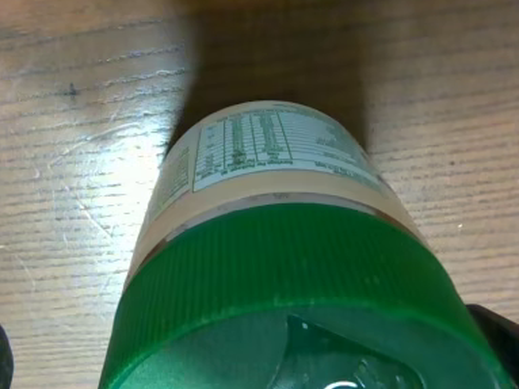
### For alignment with the green-lidded jar, how should the TCP move across and up or down in its own frame?
0.2 in to the right and 1.4 in up in the end effector's frame.

